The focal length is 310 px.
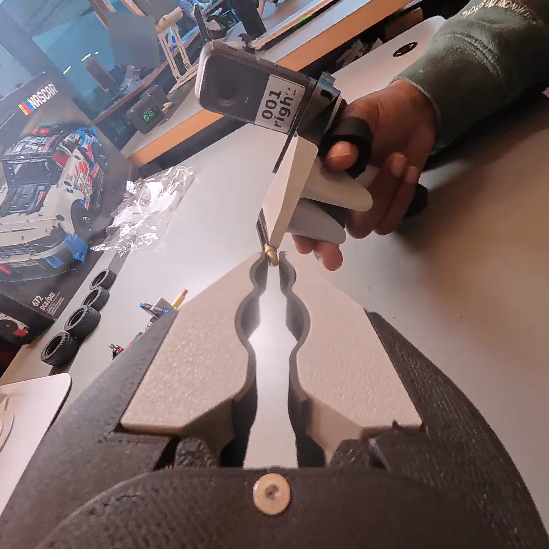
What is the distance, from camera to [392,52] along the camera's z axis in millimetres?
494

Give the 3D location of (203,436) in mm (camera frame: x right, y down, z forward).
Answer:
(-15, 35, 65)

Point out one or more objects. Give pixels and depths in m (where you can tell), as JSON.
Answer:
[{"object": "grey table", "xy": [464, 293], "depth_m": 0.199}, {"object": "set box", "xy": [22, 210], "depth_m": 0.501}, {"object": "small tan pin", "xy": [270, 250]}]

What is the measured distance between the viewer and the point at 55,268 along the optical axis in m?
0.528

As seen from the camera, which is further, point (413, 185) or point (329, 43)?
point (329, 43)

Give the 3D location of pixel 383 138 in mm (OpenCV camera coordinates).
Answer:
(78, -96, 222)

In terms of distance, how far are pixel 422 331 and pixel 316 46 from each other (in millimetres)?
558

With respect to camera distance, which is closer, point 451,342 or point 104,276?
point 451,342

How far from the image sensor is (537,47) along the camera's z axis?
0.753 ft

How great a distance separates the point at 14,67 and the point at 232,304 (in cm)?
74.8

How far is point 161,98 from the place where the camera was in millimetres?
860

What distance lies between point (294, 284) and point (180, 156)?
74.0 centimetres

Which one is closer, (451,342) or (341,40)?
(451,342)

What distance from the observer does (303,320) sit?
0.095m

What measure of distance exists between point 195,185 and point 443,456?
1.912 feet

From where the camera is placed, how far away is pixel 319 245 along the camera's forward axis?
0.202 meters

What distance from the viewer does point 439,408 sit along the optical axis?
6.7cm

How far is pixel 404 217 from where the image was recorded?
0.238m
